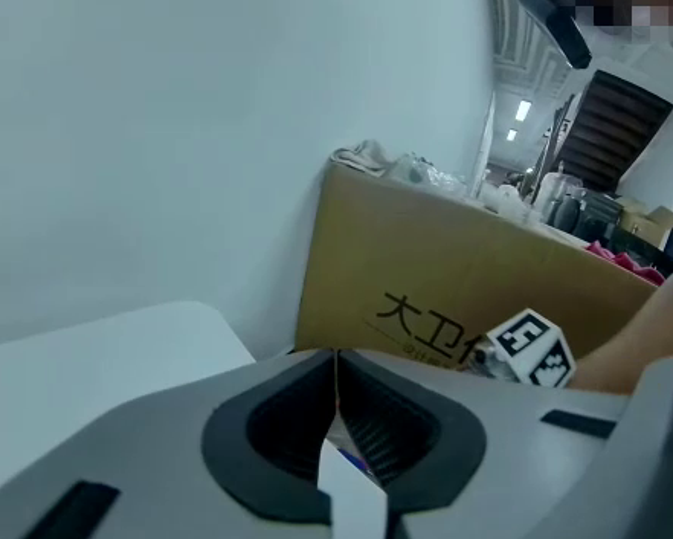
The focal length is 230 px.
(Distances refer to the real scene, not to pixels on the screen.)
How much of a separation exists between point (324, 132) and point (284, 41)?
190 mm

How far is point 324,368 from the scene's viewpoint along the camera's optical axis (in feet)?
0.331

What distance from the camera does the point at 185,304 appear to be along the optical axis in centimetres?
21.6

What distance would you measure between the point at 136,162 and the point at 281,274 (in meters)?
0.359

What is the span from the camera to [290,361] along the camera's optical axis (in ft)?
0.330

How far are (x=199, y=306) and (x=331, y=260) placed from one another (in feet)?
1.060

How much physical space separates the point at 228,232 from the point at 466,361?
46.3 cm

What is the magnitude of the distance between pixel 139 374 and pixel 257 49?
41.5 cm

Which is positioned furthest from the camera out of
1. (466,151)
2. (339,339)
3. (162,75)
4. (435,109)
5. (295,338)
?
(466,151)

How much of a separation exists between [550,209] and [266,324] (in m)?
4.045

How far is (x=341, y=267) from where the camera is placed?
49.8 centimetres

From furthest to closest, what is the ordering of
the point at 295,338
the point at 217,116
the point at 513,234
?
the point at 295,338 → the point at 513,234 → the point at 217,116

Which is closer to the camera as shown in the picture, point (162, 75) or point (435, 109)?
point (162, 75)

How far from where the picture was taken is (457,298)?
1.166 feet

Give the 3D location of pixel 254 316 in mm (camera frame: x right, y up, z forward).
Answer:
(-184, -109, 506)

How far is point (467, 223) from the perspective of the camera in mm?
319

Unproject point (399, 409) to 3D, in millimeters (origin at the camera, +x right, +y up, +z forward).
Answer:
(21, -48, 72)

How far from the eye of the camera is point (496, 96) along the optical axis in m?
2.988

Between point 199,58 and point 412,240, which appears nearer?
point 199,58

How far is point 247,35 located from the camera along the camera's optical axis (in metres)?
0.205

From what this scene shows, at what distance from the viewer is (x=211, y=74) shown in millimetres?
206

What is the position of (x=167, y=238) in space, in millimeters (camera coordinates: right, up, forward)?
(-235, 36, 276)
